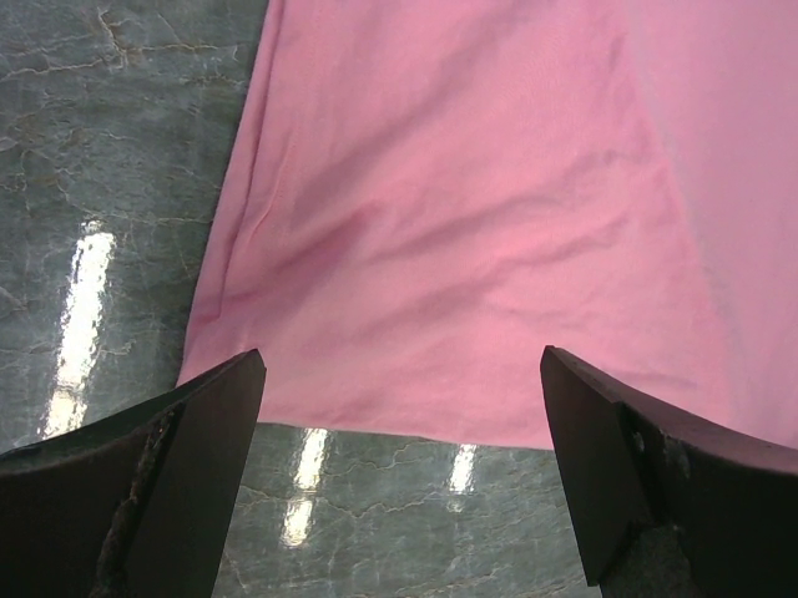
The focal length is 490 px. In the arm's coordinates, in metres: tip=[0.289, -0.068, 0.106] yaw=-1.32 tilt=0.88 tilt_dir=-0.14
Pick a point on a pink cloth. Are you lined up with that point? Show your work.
Pink cloth: at (469, 186)
Spot straight below the gripper: (320, 325)
Gap right in the picture ≈ 0.081 m
Gap up in the picture ≈ 0.069 m
Picture right, in the arm's axes = (cos(yaw), sin(yaw)) = (cos(-1.32), sin(-1.32)) = (0.248, -0.969)
Picture up, in the arm's axes = (-sin(yaw), cos(yaw)) = (0.969, 0.248)
Move = gap right · picture right + gap up · picture up = 0.081 · (0.248, -0.969) + 0.069 · (0.969, 0.248) = (0.087, -0.061) m
New position = tip + move = (0.289, -0.068) + (0.087, -0.061) = (0.376, -0.129) m
Distance to move = √(0.087² + (-0.061)²) = 0.106 m
Lined up (within 0.02 m)? 0.106 ≥ 0.02, so no
